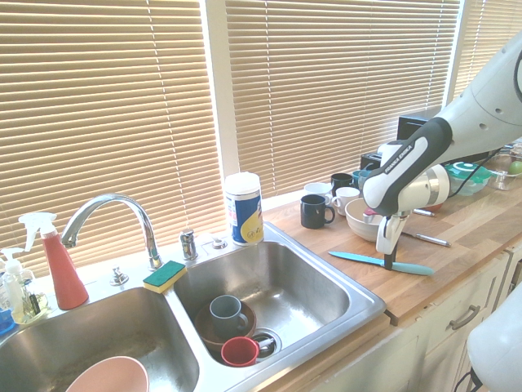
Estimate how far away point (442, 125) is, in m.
0.505
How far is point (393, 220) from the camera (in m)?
0.766
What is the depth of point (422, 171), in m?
0.560
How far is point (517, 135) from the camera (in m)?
0.466
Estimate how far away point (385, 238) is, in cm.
75.5
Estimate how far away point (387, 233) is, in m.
0.750
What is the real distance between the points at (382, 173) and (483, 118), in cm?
20.2
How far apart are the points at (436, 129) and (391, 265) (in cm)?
45.5
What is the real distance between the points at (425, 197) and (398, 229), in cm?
17.2
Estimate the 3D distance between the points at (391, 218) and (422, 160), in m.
0.264
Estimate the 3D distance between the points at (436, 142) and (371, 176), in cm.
17.0
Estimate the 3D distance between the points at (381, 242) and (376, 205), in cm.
14.6
